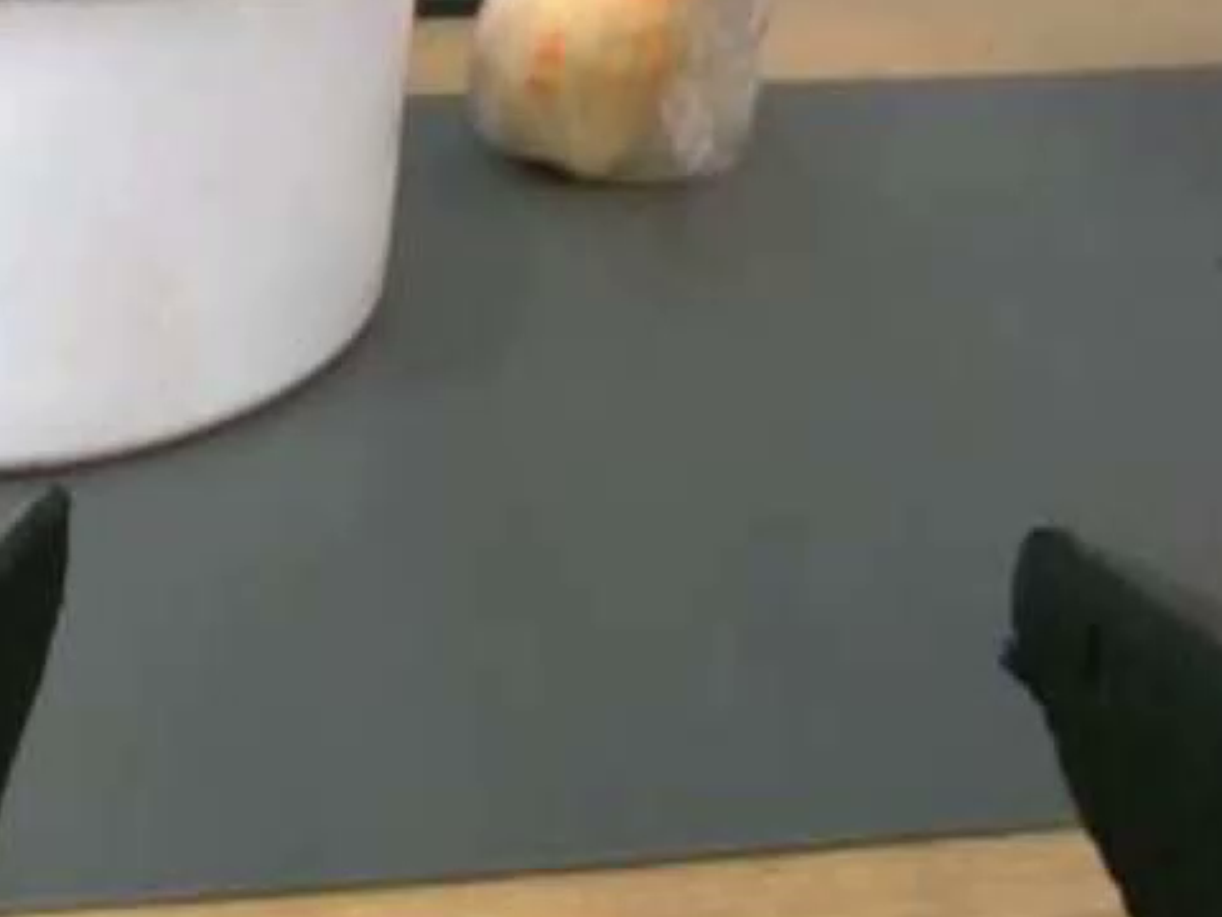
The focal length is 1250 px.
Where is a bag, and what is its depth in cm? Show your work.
Location: (625, 24)
Edge pixels: (484, 2), (763, 25)
Span in pixels = √((763 − 484)² + (25 − 2)²) = 280 px
Real span ≈ 9.7 cm
Depth = focal length × real span / span in pixels = 1250 × 9.7 / 280 = 43.3 cm
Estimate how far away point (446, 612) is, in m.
0.26
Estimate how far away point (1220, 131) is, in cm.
49.2
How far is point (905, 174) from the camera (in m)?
0.45
